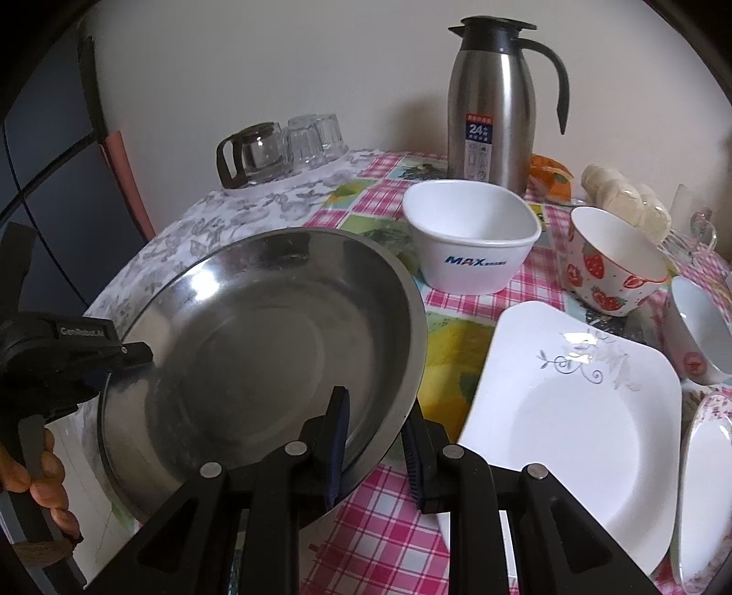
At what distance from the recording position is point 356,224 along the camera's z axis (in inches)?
12.04

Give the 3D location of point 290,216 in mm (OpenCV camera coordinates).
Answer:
(-106, -141, 343)

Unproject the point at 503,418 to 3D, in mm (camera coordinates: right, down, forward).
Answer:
(76, 55, 142)

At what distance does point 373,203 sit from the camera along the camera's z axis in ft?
1.09

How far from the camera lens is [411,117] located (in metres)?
0.45

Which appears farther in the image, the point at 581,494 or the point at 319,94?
the point at 319,94

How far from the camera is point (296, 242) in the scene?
0.704 feet

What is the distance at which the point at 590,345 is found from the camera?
0.15 meters

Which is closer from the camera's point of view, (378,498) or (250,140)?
(378,498)

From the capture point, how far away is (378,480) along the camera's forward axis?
139 mm

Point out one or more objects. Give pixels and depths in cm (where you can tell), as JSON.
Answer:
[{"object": "steel plate", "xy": [255, 348], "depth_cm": 18.8}, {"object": "white bowl", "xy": [471, 237]}, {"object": "white square plate", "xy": [571, 420], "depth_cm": 13.6}, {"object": "counter", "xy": [388, 517], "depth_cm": 12.4}]

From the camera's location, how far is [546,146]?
1.253 feet

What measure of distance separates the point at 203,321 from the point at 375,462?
0.627 feet

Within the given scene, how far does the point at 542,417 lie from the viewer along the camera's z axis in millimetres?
142

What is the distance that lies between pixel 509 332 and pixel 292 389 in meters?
0.14

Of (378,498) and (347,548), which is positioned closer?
(347,548)

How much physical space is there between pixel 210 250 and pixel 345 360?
0.27 metres

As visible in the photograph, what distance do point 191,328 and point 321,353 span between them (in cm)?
12.5
